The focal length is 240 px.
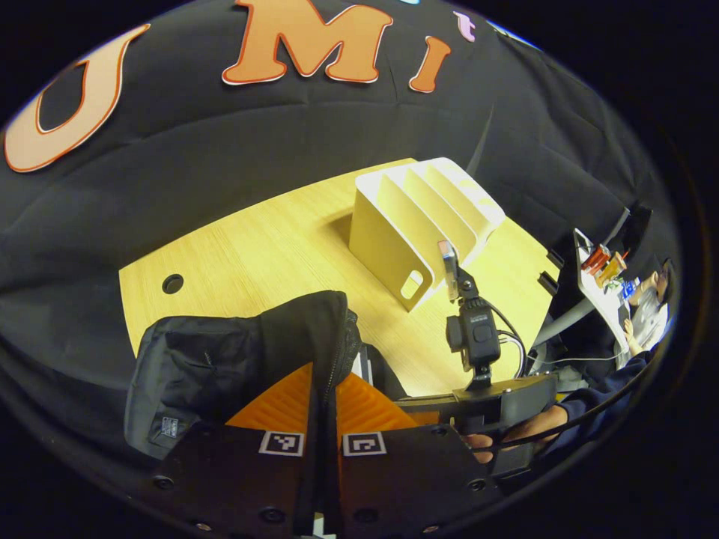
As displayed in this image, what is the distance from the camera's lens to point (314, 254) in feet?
1.707

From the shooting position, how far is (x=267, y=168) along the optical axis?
50.0 cm

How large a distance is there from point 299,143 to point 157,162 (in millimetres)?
330

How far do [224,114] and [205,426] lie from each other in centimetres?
50.2

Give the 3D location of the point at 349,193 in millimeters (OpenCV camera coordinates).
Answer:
(-24, -263, 699)

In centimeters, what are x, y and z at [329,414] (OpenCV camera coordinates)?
(-1.0, 7.2, 8.6)

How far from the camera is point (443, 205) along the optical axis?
1.592 feet

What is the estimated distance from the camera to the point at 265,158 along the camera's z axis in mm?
468

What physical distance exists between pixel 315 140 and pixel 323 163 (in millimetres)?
107

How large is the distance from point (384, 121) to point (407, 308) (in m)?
0.605

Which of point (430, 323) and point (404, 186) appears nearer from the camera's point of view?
point (430, 323)

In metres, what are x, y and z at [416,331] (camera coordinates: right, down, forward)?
(0.114, 0.133, 0.441)

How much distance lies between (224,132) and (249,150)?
0.085 m

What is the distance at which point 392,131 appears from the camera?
25.82 inches

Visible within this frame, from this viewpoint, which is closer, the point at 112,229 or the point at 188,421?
the point at 188,421

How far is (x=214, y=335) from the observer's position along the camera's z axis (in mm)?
317

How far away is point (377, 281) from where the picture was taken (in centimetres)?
50.0

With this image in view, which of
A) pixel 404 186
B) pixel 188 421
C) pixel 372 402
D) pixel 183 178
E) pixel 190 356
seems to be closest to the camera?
pixel 372 402

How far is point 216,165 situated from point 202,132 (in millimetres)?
100

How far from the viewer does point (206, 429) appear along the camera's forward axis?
5.4cm

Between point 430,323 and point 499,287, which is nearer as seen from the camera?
point 430,323

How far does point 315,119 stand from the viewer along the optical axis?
1.480 ft

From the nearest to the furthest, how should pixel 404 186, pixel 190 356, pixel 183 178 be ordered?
pixel 190 356
pixel 183 178
pixel 404 186
